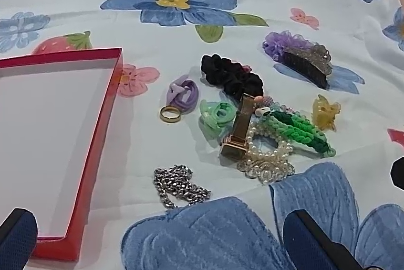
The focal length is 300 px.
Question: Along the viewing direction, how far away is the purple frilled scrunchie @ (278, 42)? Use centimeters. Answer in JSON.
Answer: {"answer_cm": 44.4}

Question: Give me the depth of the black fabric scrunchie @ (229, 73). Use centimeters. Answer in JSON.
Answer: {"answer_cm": 35.2}

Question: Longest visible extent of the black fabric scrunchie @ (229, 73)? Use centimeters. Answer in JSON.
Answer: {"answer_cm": 8.6}

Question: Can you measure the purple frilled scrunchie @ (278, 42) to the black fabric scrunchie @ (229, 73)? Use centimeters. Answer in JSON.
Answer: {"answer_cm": 16.2}

